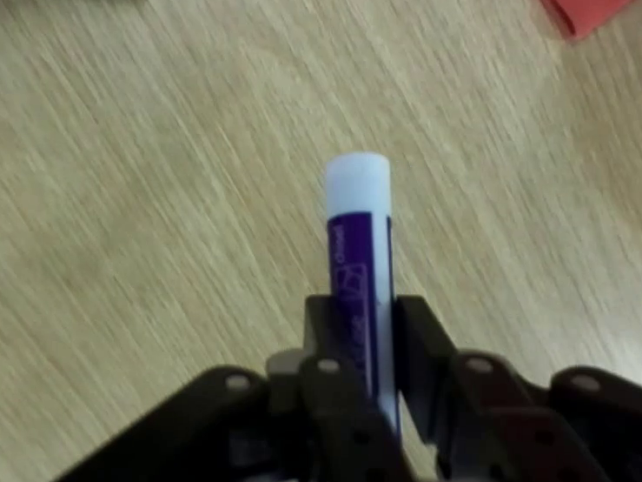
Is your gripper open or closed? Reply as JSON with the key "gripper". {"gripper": "closed"}
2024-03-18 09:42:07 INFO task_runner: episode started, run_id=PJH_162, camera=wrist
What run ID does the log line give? PJH_162
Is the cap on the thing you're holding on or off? The white cap is on.
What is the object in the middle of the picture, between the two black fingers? It is a marker with a white cap and a purple label.
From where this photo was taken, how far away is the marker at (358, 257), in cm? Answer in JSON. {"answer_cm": 16.5}
